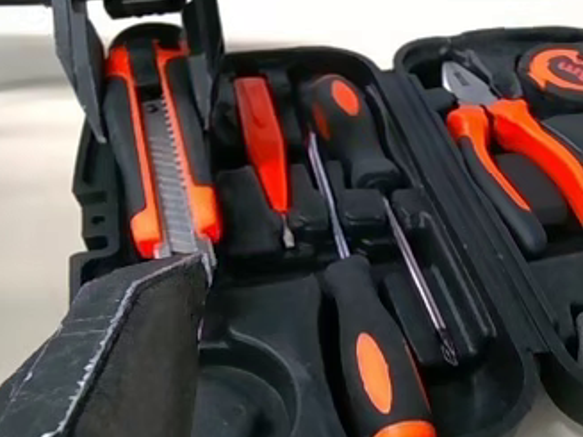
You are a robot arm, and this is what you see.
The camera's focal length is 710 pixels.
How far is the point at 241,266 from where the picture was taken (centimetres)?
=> 27.2 cm.
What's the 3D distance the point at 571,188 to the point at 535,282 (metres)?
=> My estimate is 0.068 m.
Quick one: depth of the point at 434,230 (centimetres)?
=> 27.5 cm.
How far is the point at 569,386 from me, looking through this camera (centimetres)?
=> Close to 22.2 cm.
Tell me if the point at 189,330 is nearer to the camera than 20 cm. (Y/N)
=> Y
